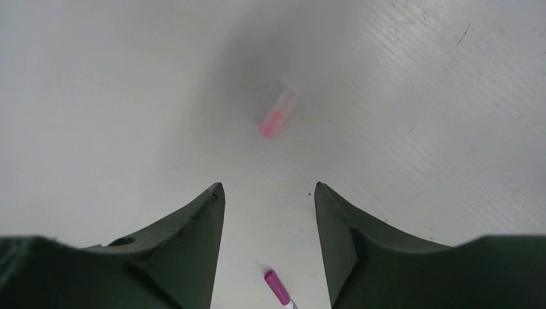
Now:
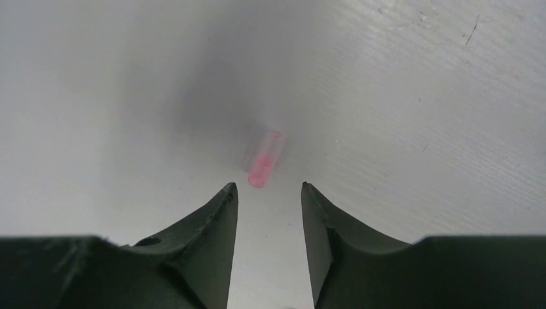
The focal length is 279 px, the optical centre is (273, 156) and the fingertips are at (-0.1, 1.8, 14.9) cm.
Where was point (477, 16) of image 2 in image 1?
[468, 23]
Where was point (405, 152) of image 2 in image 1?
[394, 130]
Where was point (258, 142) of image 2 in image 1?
[274, 97]
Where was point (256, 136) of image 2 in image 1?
[274, 92]
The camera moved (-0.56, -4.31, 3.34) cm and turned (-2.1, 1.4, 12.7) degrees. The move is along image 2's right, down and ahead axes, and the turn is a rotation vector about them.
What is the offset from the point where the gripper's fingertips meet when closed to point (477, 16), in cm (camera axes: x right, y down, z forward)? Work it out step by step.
Match in image 1: (468, 23)
Lens distortion: small
Without the rotation = (468, 23) rotated by (2.1, -1.4, -12.7) degrees = (427, -27)
Disparity in x = 427 - 477 = -50 px
Pixels from centre = 427 - 273 = 154 px
Depth = (focal length · move right - pixels from centre · move ahead) / disparity = (279 · (-0.56) - 154 · 3.34) / (-50) = (-156.24 - 514.36) / (-50) = -670.6 / (-50) = 13.4 cm
Right of the camera = (x - centre x) · depth / focal length = (477 - 273) · 13.4 / 279 = 9.8 cm
Down from the camera = (y - centre y) · depth / focal length = (16 - 156) · 13.4 / 279 = -6.7 cm
Offset = (right, down, depth) - fingertips = (9.8, -6.7, 13.4) - (-0.1, 1.8, 14.9) = (9.9, -8.5, -1.5) cm
Would closing now pinch that exact spot? no
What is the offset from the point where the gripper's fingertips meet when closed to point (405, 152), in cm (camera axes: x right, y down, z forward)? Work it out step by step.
Match in image 1: (394, 130)
Lens distortion: small
Without the rotation = (394, 130) rotated by (2.1, -1.4, -12.7) degrees = (377, 95)
Disparity in y = 95 - 152 = -57 px
Pixels from centre = 95 - 156 = -61 px
Depth = (focal length · move down - pixels from centre · move ahead) / disparity = (279 · (-4.31) - (-61) · 3.34) / (-57) = (-1202.49 - (-203.74)) / (-57) = -998.75 / (-57) = 17.5 cm
Right of the camera = (x - centre x) · depth / focal length = (405 - 273) · 17.5 / 279 = 8.3 cm
Down from the camera = (y - centre y) · depth / focal length = (152 - 156) · 17.5 / 279 = -0.3 cm
Offset = (right, down, depth) - fingertips = (8.3, -0.3, 17.5) - (-0.1, 1.8, 14.9) = (8.4, -2.1, 2.6) cm
Would closing now pinch that exact spot? no
